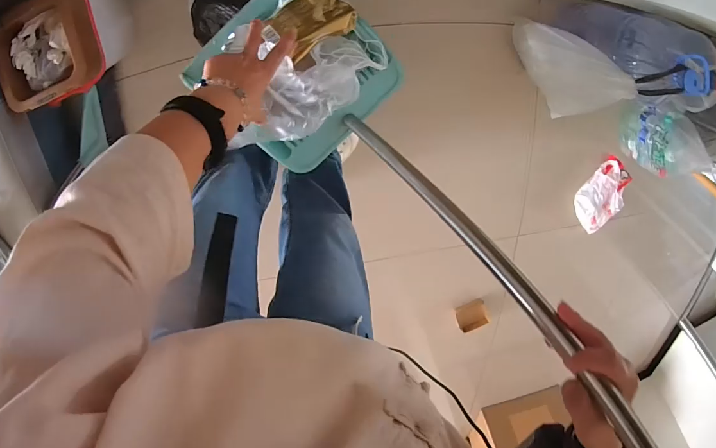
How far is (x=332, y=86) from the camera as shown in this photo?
1.610ft

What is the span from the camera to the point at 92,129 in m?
0.748

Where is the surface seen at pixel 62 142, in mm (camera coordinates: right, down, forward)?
(-688, -215, 727)

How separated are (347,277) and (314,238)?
4.01 inches

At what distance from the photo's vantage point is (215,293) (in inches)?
16.29

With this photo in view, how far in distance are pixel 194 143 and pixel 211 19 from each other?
514 mm

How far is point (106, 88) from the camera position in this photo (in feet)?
2.508

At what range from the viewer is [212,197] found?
1.975ft

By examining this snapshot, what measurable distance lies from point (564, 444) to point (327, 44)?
1.946 feet

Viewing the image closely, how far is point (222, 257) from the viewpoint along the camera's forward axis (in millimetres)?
466

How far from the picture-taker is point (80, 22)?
50.7 cm

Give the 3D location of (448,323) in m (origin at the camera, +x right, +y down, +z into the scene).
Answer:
(0.513, 0.540, 2.103)

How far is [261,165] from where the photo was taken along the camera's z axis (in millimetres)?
899

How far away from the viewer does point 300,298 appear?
0.602m

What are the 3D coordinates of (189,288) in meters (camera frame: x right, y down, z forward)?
(-0.186, 0.070, 0.403)

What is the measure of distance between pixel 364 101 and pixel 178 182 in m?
0.396
